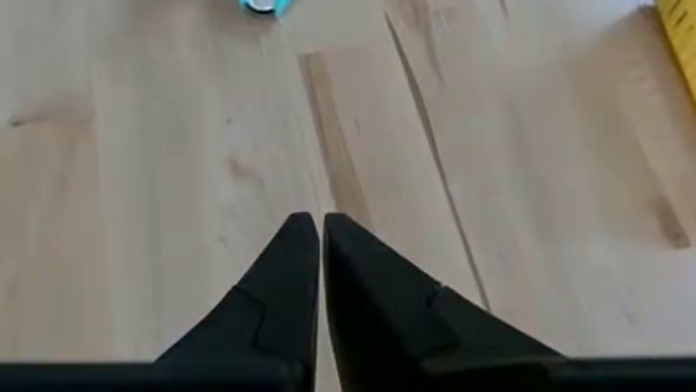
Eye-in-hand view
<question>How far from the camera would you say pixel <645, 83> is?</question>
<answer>10.3 inches</answer>
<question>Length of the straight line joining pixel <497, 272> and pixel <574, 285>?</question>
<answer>1.1 inches</answer>
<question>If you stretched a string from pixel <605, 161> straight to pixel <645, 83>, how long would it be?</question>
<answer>1.8 inches</answer>
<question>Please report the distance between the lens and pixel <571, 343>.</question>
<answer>8.6 inches</answer>
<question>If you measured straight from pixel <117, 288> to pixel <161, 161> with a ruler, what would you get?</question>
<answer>2.0 inches</answer>
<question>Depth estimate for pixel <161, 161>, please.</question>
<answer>8.6 inches</answer>
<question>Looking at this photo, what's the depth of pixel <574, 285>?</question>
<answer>8.9 inches</answer>
